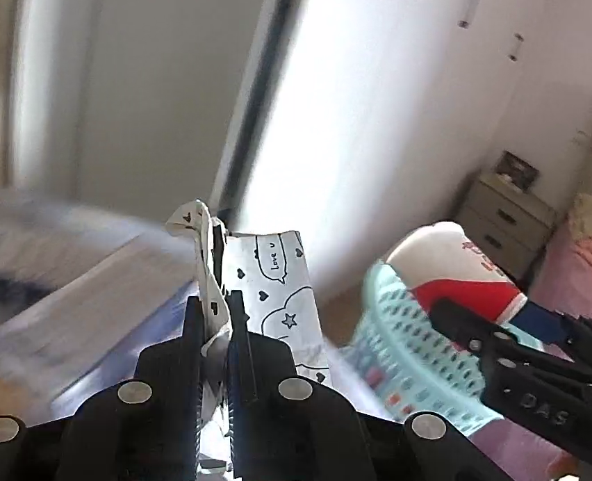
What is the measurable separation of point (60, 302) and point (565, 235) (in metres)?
1.96

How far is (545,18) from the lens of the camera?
184.3 cm

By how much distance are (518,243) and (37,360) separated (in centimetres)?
227.7

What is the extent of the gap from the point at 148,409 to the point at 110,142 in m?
0.98

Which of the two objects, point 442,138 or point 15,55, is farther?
point 442,138

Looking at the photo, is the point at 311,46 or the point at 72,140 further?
the point at 72,140

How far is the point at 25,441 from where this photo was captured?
59 mm

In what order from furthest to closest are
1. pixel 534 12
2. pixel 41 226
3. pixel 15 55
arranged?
pixel 534 12, pixel 15 55, pixel 41 226

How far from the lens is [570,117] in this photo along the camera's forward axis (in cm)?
196.5

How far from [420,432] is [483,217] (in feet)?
7.50

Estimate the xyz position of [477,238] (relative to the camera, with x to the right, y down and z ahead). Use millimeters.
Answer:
(992, 8, 2178)

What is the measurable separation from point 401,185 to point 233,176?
828 mm

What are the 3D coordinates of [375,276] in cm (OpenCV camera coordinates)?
(9.7, 4.4, 51.4)

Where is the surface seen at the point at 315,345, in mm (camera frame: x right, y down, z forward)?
(8, 38, 152)

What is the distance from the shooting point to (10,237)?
0.908ft

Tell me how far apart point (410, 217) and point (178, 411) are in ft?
5.70

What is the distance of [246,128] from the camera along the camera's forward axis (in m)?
0.65

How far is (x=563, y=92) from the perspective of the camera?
1938 millimetres

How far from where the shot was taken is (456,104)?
1393mm

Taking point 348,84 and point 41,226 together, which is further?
point 348,84

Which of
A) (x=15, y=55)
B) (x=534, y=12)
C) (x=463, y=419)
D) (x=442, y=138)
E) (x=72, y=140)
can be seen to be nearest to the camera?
(x=463, y=419)

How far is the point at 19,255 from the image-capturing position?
26.9cm

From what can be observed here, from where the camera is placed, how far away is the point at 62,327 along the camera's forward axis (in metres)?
0.20
